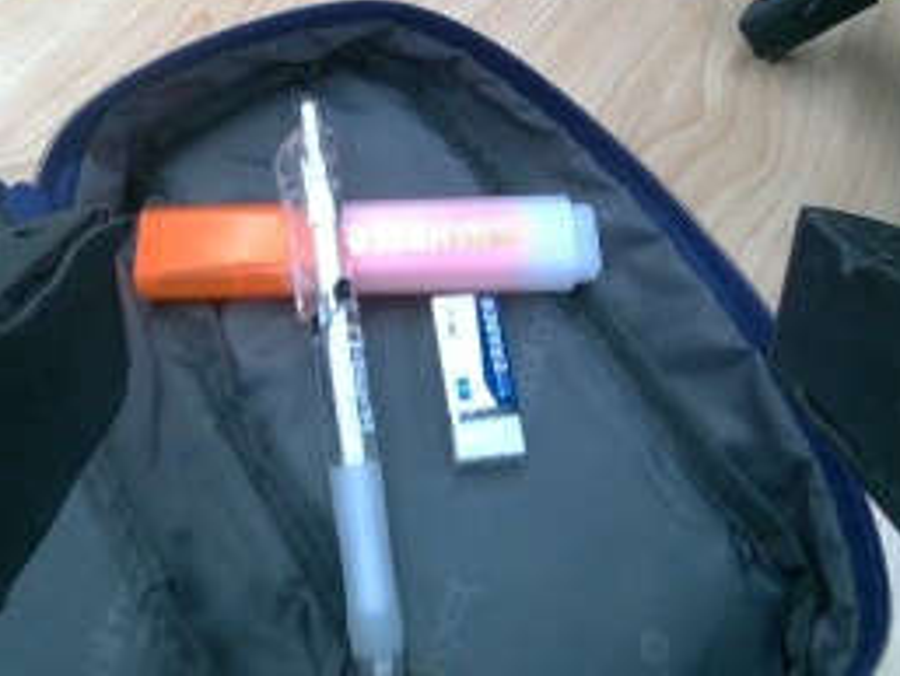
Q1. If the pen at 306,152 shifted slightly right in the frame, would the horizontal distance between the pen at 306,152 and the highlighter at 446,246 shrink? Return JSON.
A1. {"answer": "yes"}

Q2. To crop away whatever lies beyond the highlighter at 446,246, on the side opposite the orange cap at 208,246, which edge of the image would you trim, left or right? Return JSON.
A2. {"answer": "right"}

